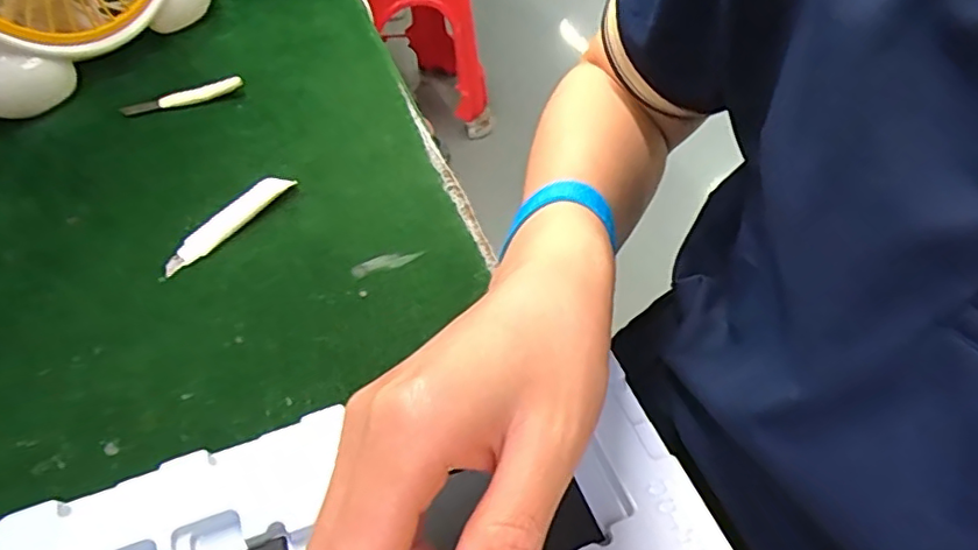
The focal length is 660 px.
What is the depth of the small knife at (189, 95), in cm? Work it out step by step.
Opposite edges: (124, 115), (243, 82)
Real size across the view ≈ 9.1 cm
Apparent size = √((243 - 124)² + (115 - 82)²) = 123 px
Distance = focal length · real size / apparent size = 660 · 9.1 / 123 = 48.8 cm
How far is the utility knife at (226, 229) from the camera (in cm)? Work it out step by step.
Opposite edges: (164, 276), (289, 179)
Real size across the view ≈ 9.6 cm
Apparent size = √((289 - 164)² + (276 - 179)²) = 158 px
Distance = focal length · real size / apparent size = 660 · 9.6 / 158 = 40.1 cm
